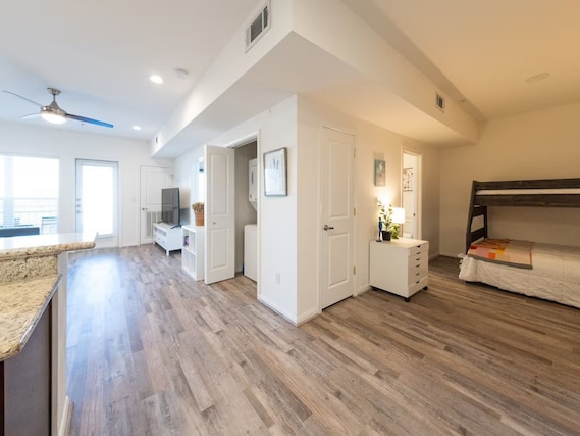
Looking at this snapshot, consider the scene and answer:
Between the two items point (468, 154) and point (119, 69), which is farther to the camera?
point (468, 154)

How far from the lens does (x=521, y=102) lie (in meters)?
3.41

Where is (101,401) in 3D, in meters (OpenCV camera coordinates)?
(-1.16, 1.14, 1.56)

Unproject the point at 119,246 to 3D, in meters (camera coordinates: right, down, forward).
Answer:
(-4.17, 0.71, 6.20)

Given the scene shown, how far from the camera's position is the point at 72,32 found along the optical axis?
2.25 meters

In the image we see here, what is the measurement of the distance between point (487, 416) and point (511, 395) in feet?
0.96

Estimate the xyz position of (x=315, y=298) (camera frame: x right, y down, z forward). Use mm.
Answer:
(286, 863, 2543)

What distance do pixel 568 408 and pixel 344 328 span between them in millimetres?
1484

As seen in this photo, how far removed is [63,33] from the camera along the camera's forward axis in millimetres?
2263

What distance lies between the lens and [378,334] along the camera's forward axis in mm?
2151

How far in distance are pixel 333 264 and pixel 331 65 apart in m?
1.95

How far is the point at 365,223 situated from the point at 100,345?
298cm

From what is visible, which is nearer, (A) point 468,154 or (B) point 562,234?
(B) point 562,234

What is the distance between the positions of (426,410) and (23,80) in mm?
5279

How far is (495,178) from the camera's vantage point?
418 centimetres

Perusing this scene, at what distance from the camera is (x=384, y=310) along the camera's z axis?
259 cm

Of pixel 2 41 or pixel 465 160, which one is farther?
pixel 465 160

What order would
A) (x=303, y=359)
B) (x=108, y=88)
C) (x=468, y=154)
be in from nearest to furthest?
(x=303, y=359), (x=108, y=88), (x=468, y=154)

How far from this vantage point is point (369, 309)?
8.61 ft

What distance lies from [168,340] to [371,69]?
2935mm

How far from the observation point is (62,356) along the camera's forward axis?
1.33 metres

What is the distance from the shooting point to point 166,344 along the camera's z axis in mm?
2126

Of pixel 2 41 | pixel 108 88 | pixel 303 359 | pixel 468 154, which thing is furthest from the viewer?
pixel 468 154
